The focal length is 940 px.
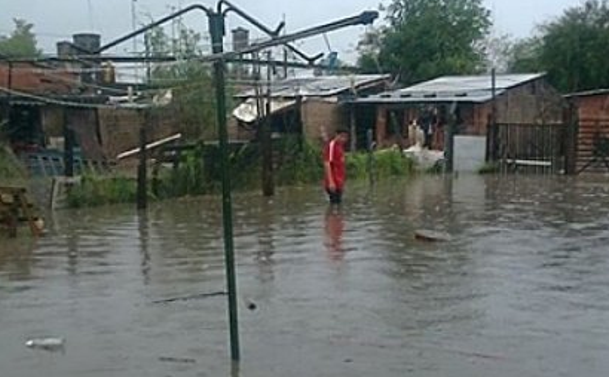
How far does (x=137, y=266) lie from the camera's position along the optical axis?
37.3 feet

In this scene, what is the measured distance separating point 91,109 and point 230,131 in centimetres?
470

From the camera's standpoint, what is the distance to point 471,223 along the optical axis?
50.2ft

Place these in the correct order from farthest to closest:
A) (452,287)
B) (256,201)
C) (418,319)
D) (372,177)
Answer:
(372,177) → (256,201) → (452,287) → (418,319)

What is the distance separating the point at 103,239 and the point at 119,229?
119 cm

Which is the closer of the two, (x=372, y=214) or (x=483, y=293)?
(x=483, y=293)

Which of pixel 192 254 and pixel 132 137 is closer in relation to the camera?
pixel 192 254

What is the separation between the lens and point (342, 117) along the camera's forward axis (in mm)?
32428

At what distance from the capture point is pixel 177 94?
76.4 feet

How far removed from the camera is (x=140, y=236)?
14132mm

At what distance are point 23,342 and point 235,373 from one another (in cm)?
204

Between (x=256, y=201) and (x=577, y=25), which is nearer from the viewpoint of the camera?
(x=256, y=201)

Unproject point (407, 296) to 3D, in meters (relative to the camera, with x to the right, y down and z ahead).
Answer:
(1.03, 1.07, 9.27)

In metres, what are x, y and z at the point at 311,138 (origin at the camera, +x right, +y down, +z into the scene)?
(0.19, -1.41, 26.47)

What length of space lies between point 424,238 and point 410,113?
1900 cm

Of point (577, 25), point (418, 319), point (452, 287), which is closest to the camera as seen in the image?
point (418, 319)

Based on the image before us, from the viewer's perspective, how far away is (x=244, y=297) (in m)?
9.26

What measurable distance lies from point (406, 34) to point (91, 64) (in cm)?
2455

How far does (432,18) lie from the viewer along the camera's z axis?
4329 cm

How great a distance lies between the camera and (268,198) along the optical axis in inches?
782

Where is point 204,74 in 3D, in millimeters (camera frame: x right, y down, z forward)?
(-2476, -2812, 23313)

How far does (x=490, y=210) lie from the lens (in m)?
17.5

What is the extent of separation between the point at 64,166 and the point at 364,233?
28.6ft
